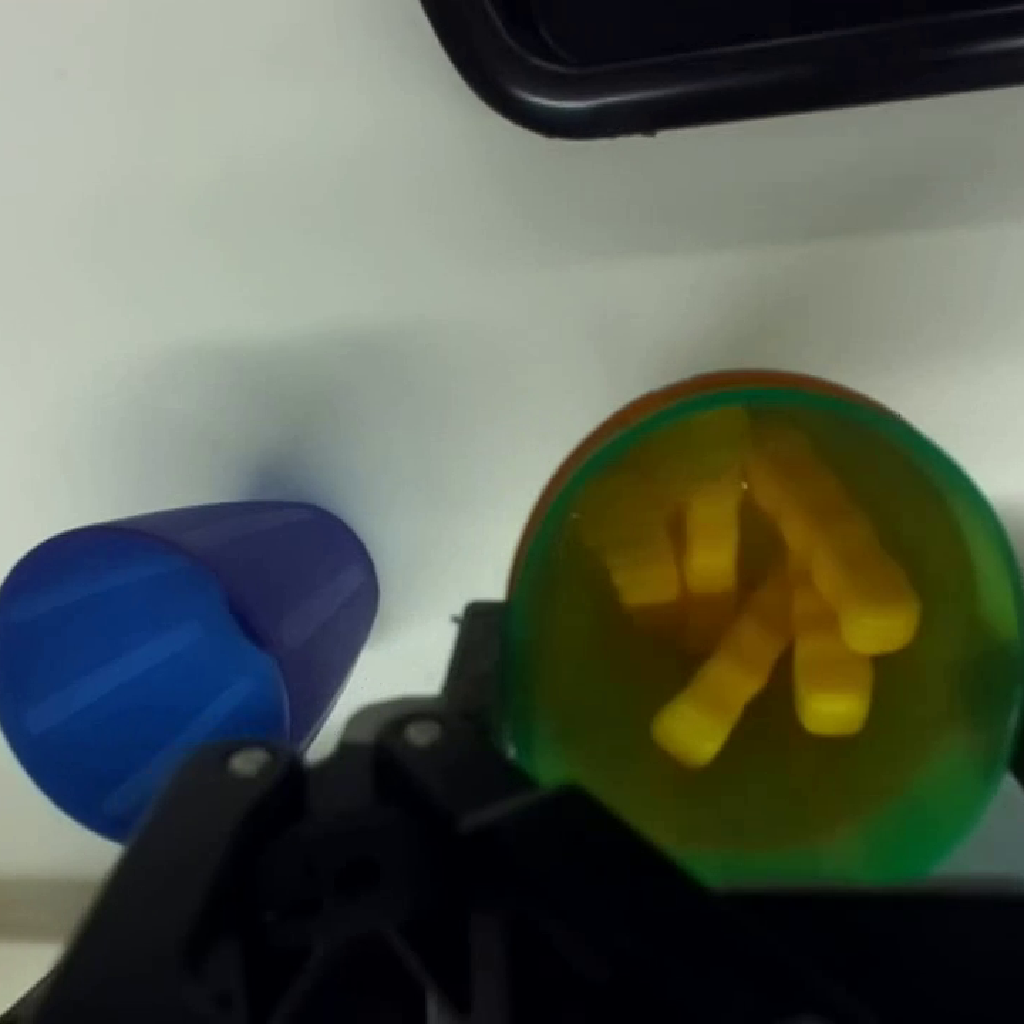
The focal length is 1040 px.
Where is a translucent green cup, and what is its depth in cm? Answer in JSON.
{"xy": [807, 808], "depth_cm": 17.3}
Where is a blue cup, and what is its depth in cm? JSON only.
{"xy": [181, 616], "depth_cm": 30.5}
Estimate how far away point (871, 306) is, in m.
0.250
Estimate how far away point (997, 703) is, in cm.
15.4
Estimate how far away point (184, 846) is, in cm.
9.9
